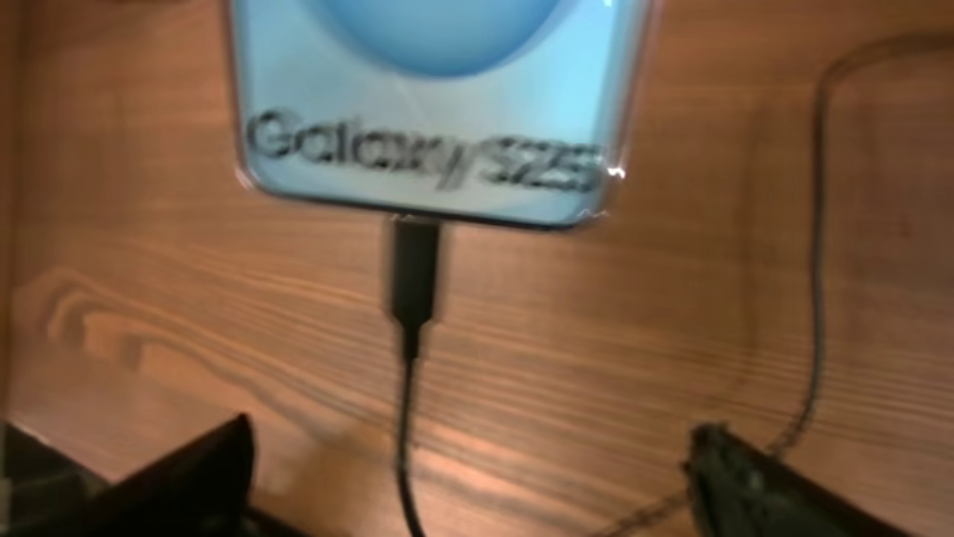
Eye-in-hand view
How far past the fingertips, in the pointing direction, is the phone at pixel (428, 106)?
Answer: It's 1.8 centimetres.
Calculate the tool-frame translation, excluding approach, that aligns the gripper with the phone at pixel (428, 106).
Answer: You'd move 0.8 centimetres to the left and 6.1 centimetres up.
